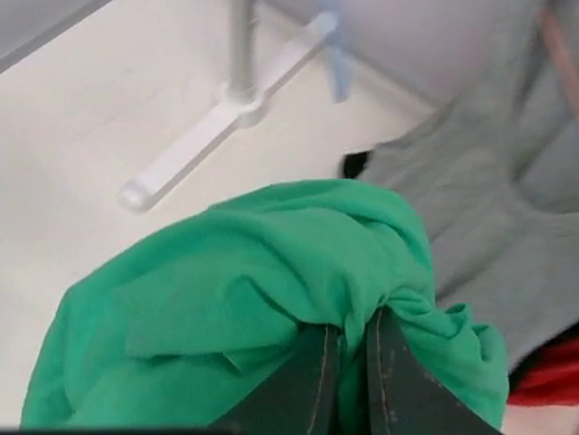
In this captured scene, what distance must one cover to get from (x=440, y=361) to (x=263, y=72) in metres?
0.682

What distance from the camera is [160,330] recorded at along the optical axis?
0.123 m

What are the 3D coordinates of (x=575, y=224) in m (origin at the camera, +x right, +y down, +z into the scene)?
(0.191, 0.004, 0.387)

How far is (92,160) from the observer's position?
70.8 cm

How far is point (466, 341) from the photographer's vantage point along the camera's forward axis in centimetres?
12.1

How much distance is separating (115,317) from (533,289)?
1.196ft

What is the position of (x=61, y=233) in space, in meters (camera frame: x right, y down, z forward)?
(-0.235, 0.018, 0.658)

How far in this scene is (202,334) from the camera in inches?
4.80

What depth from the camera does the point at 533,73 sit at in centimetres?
45.1

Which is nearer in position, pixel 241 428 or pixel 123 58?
pixel 241 428

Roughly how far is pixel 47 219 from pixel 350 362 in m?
0.612

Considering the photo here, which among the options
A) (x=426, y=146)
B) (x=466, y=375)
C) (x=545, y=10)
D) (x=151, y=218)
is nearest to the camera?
(x=466, y=375)

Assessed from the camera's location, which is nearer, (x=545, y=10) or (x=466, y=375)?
(x=466, y=375)

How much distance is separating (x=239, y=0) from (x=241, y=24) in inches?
1.14

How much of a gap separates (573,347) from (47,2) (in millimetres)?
765

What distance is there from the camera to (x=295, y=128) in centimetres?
75.0

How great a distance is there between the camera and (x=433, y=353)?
0.122 meters

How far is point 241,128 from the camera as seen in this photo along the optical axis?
0.742 metres

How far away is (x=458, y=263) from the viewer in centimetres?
47.8

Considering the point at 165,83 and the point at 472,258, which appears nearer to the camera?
the point at 472,258

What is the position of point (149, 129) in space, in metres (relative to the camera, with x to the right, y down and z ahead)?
(-0.161, -0.101, 0.736)

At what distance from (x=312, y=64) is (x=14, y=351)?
48.6 cm

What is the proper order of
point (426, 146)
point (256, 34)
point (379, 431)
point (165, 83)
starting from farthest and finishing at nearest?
point (256, 34) → point (165, 83) → point (426, 146) → point (379, 431)
